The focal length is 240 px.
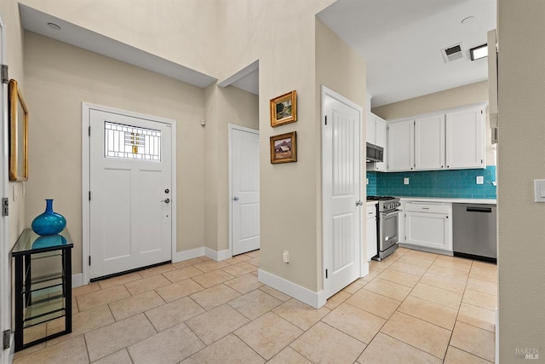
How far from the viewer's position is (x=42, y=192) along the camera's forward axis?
2.53 meters

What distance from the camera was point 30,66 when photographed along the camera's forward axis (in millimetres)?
2471

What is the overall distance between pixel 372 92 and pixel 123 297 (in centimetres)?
470

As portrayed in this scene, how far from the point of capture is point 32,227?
2035 mm

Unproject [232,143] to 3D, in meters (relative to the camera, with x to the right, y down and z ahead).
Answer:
(-0.64, -0.62, 3.82)

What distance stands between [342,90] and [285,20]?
0.97 metres

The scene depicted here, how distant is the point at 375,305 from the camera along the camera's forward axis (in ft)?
7.39

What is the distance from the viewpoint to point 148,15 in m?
2.93

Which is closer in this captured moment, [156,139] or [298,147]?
[298,147]

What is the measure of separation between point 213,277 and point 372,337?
190 centimetres

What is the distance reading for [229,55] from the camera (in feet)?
11.0

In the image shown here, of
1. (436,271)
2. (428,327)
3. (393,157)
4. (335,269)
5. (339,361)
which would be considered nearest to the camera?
(339,361)

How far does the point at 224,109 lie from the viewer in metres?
3.71

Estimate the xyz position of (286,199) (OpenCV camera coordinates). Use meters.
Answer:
(0.15, 0.19, 2.52)

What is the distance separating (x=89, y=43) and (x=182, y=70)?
1033 millimetres

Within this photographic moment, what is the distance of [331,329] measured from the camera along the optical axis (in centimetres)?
189

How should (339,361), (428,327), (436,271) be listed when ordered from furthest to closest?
(436,271), (428,327), (339,361)

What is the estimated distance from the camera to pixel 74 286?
2680 mm

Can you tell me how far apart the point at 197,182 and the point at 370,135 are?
3000 millimetres

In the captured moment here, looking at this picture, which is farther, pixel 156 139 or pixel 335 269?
pixel 156 139

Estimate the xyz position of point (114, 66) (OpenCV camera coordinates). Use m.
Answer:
(-2.02, -1.48, 3.02)

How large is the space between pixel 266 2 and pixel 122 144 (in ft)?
8.22

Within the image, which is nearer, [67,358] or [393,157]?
[67,358]
